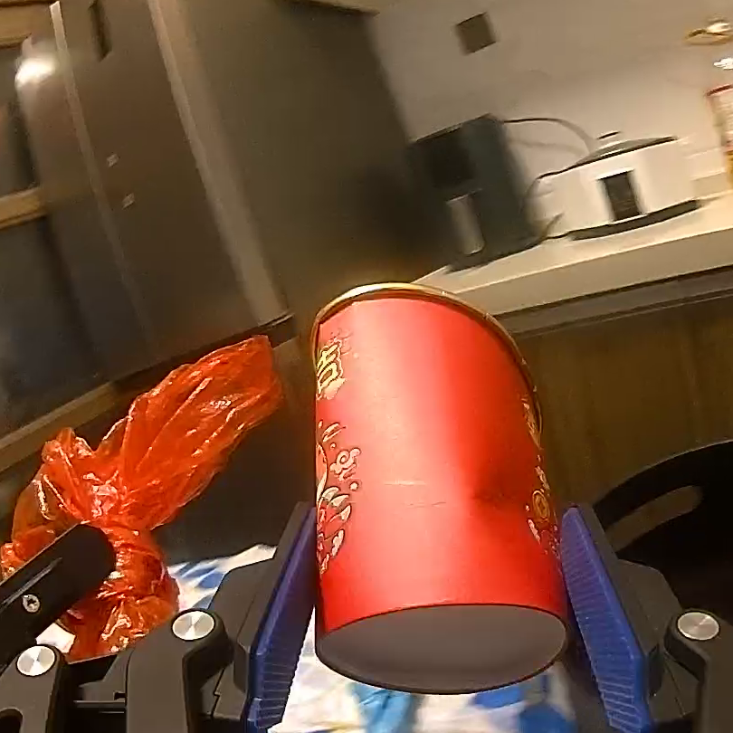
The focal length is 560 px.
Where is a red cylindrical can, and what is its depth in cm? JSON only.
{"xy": [443, 594], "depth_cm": 8.9}
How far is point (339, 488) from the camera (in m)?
0.11
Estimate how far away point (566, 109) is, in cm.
115.7
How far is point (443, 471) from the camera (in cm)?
10.5
